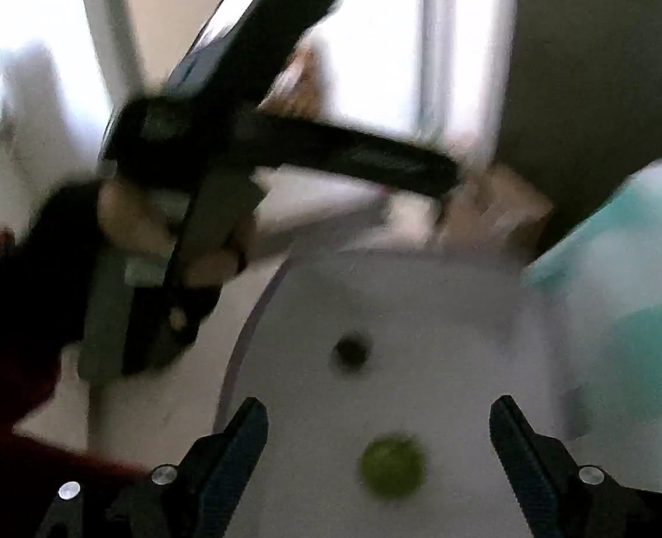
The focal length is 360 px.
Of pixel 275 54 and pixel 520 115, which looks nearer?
pixel 275 54

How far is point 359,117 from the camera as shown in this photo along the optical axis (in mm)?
1512

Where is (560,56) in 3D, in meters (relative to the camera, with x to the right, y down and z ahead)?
(0.503, -0.522, 0.612)

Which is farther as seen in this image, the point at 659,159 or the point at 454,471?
the point at 659,159

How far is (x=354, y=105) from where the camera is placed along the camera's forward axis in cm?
149.1

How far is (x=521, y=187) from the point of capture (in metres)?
0.963

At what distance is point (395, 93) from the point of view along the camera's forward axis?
1252 millimetres

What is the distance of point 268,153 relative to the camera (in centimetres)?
11.6

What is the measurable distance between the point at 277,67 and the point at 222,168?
0.130 feet

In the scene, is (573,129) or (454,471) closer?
(454,471)

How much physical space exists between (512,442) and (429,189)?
96 mm

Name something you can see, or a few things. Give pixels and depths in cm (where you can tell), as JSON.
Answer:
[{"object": "lime", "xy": [391, 465], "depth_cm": 24.9}, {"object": "darker fruit", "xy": [352, 351]}]

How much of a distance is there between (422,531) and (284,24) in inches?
13.61

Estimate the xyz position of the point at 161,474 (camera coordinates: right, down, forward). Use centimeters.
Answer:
(-4.3, 4.7, 7.0)

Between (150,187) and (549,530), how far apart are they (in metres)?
0.143

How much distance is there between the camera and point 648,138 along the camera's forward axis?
1.536 feet

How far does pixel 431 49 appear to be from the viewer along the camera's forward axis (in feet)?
3.252

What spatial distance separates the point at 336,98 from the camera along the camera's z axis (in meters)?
1.564
